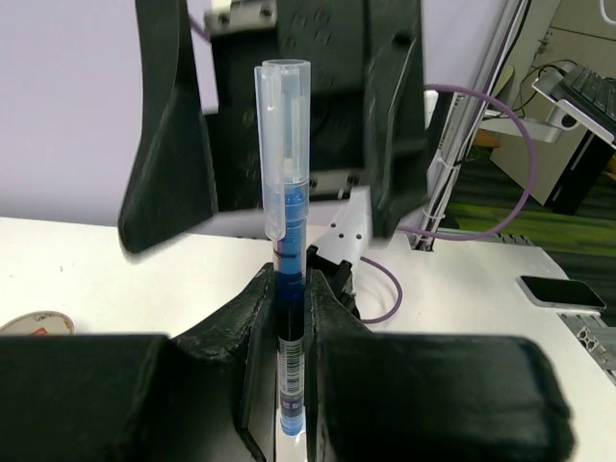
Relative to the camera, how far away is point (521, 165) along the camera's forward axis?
337.6 cm

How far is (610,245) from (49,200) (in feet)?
11.095

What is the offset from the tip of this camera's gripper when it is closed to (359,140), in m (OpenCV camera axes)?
(0.030, -0.060, 0.026)

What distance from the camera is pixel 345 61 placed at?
0.531 feet

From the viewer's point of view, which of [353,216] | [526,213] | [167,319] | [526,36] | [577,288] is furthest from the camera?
[526,36]

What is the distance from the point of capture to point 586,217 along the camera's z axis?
10.113 ft

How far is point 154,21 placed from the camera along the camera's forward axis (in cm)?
15.7

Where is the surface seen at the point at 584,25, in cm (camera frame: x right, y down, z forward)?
(205.8, -155.4, 278.6)

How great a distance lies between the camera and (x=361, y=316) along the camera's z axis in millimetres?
598

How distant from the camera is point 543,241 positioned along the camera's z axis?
8.629ft

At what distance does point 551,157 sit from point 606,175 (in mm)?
1508

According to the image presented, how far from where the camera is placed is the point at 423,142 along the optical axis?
0.516 ft

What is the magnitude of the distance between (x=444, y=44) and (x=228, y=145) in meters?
0.535

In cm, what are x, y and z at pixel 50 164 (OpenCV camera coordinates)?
(-45.6, -12.4, 66.2)

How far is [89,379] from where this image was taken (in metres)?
0.031

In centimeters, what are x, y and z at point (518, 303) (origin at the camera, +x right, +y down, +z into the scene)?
(38.5, 12.7, 68.6)

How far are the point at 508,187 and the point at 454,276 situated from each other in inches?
120.41

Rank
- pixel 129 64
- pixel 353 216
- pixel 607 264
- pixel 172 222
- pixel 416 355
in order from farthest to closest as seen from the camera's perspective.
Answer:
pixel 607 264, pixel 129 64, pixel 353 216, pixel 172 222, pixel 416 355

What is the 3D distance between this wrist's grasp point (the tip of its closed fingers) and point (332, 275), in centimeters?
30.4

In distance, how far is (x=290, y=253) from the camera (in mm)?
111

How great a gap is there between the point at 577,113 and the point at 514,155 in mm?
3407

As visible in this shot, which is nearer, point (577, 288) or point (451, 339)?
point (451, 339)

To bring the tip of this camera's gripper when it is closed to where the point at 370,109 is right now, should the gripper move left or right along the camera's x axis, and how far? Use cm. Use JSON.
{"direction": "right", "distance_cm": 2.6}

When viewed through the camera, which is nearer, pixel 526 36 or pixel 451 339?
pixel 451 339

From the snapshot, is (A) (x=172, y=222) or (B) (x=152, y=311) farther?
(B) (x=152, y=311)

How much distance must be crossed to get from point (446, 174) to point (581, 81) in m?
0.237

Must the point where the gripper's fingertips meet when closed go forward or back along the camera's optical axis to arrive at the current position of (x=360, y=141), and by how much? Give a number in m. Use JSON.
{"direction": "forward", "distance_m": 0.026}
